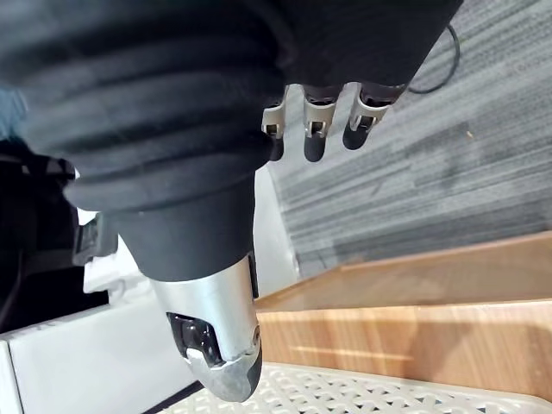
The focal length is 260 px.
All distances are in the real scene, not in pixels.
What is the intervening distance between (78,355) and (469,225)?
679mm

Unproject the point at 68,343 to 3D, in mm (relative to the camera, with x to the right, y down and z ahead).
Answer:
(-259, 165, 336)

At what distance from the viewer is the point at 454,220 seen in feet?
1.716

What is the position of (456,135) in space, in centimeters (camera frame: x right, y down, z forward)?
(36.7, -15.8, 51.1)

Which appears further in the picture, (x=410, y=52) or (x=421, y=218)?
(x=421, y=218)

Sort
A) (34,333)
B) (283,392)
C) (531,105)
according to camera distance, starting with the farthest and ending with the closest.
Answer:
(531,105) → (34,333) → (283,392)

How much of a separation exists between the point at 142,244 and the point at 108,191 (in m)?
0.016

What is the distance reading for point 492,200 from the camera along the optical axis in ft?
1.577

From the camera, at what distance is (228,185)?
6.1 cm

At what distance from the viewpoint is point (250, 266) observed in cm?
7.8

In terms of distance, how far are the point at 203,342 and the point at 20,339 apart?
1.271ft

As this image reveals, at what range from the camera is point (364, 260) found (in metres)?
0.657

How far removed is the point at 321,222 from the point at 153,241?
691 millimetres

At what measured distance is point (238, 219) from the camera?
0.067 m

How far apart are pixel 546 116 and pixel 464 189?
165mm

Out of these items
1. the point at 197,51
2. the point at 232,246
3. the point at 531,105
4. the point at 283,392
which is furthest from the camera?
the point at 531,105

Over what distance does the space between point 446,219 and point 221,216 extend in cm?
59.9

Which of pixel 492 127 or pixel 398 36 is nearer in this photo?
pixel 398 36

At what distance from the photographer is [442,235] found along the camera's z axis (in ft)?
1.766

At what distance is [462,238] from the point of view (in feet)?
1.694

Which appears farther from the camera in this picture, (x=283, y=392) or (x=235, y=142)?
(x=283, y=392)

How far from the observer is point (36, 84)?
45 millimetres

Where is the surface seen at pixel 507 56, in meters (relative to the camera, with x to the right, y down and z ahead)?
(0.425, -0.285, 0.456)
